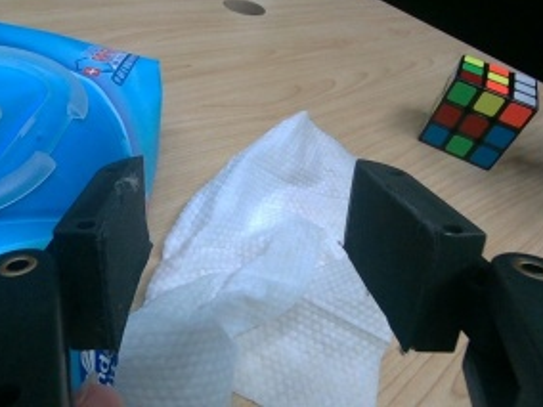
Question: What width must the gripper clear to close on the cube at (x=484, y=111)?
Answer: 5.6 cm.

